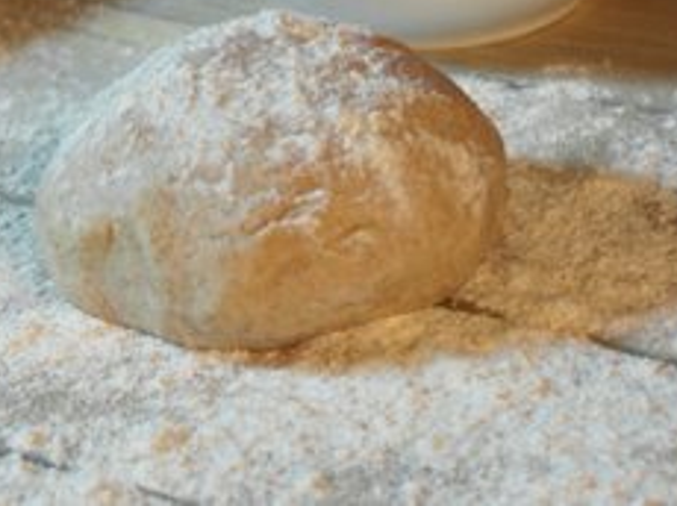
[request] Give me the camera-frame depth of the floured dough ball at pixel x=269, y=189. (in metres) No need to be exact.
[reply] Measured from the camera, the floured dough ball at pixel x=269, y=189 is 0.89 m away.
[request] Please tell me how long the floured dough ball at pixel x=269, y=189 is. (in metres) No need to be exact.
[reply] In real life, the floured dough ball at pixel x=269, y=189 is about 0.13 m long.
